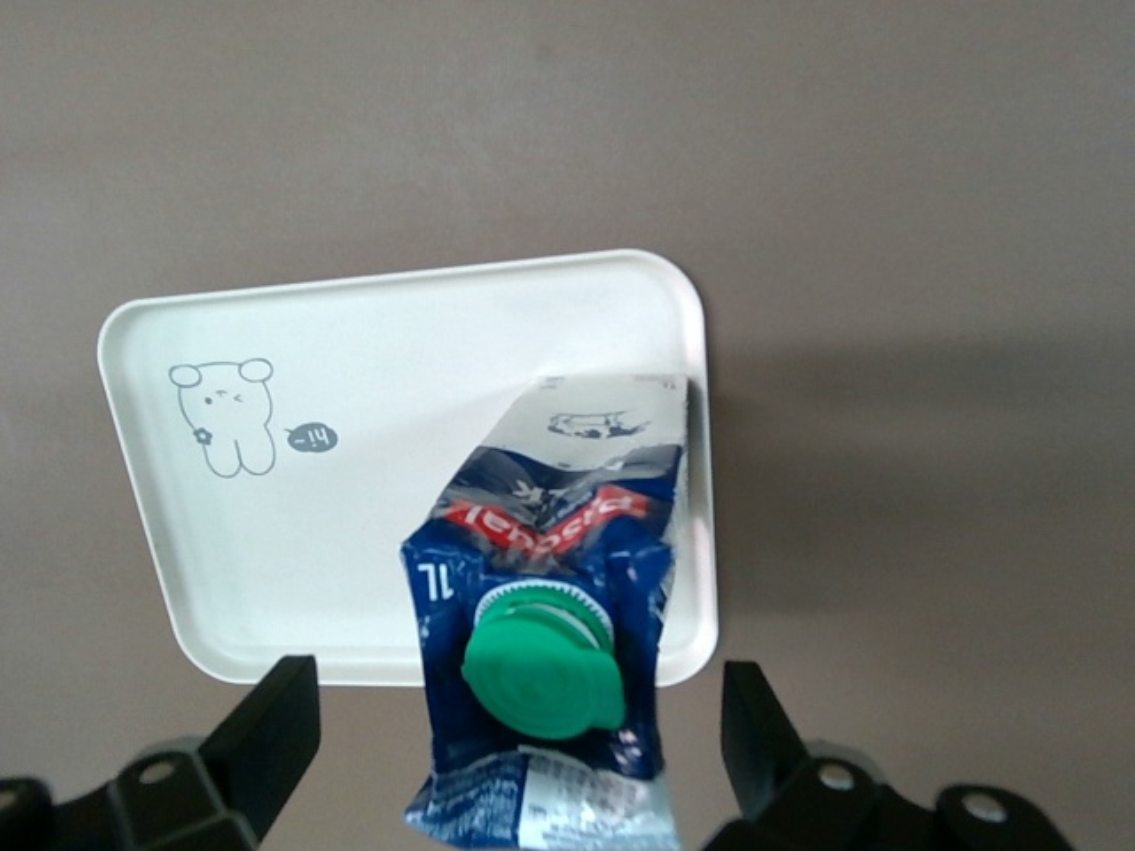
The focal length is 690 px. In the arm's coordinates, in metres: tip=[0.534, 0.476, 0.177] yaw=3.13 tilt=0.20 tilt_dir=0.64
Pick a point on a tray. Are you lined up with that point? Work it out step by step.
Tray: at (297, 421)
Where the gripper would land: (526, 677)
Error right in the image: about -0.156 m
Error up in the image: about 0.020 m
Image right, in the arm's axes = (cos(yaw), sin(yaw)) = (cos(3.13), sin(3.13)) = (-1.000, 0.012)
Image up, in the arm's axes = (-sin(yaw), cos(yaw)) = (-0.012, -1.000)
Move = error right * image right + error up * image up = -0.156 * (-1.000, 0.012) + 0.020 * (-0.012, -1.000) = (0.156, -0.022) m
New position = tip + move = (0.534, 0.476) + (0.156, -0.022) = (0.690, 0.454) m
Length of the move = sqrt(0.156^2 + (-0.022)^2) = 0.158 m
Lined up (within 0.02 m)? 0.158 >= 0.02, so no
